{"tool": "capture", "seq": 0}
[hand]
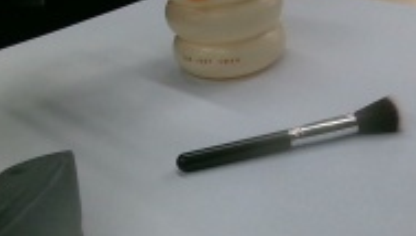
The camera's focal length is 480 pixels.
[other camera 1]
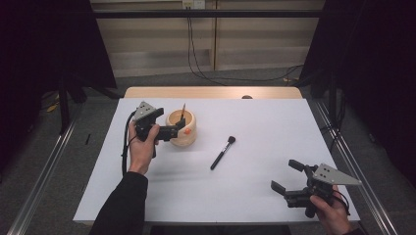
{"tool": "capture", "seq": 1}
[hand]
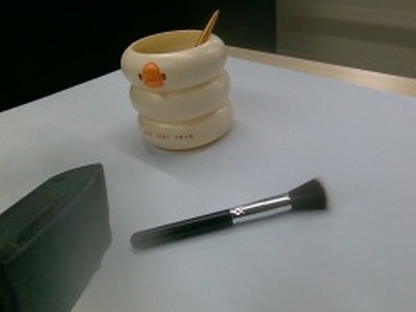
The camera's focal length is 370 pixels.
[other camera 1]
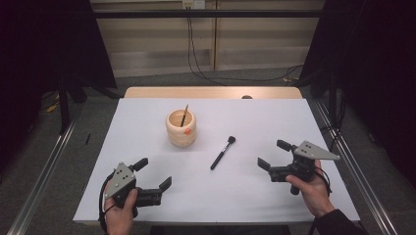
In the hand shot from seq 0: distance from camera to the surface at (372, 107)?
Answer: 30.8 centimeters
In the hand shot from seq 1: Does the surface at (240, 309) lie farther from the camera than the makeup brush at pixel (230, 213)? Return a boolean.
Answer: false
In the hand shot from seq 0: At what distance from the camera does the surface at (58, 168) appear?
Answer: 8.4 centimeters
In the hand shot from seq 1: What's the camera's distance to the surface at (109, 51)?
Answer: 112.0 centimeters
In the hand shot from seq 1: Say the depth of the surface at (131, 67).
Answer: 33.8 centimeters
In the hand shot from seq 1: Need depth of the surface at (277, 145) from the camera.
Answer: 35.6 centimeters
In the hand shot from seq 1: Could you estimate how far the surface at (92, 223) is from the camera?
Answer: 8.4 centimeters
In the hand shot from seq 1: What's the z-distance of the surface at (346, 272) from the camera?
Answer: 21.9 centimeters
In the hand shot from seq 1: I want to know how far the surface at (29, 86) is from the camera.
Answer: 102.1 centimeters
